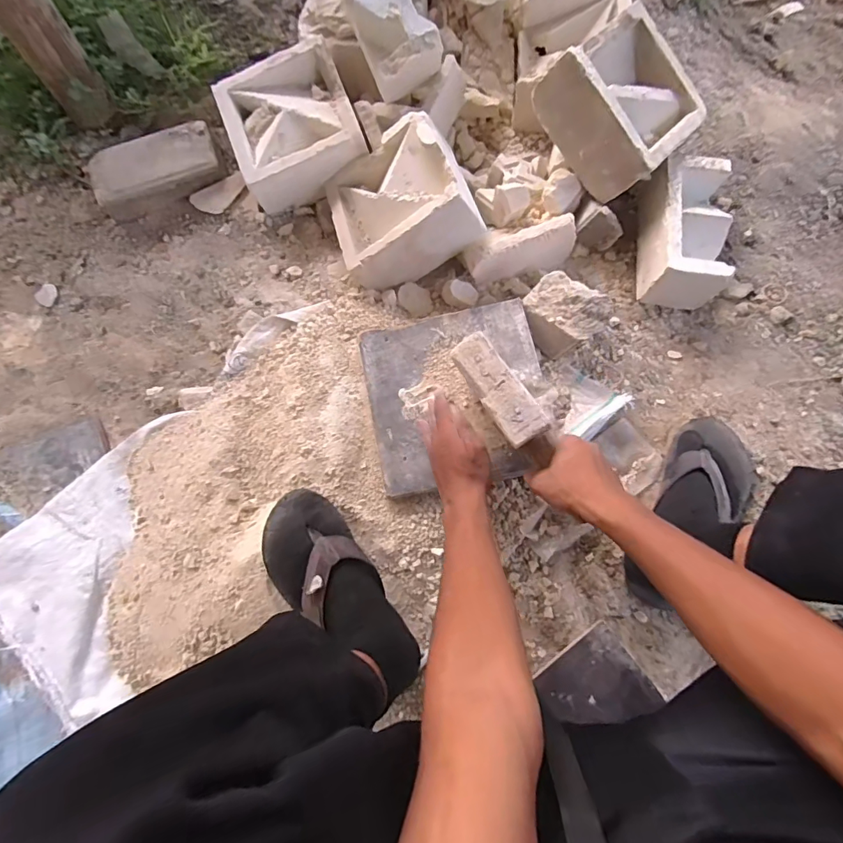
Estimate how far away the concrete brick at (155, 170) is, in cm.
82.1
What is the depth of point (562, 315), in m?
0.65
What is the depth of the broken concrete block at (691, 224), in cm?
72.6
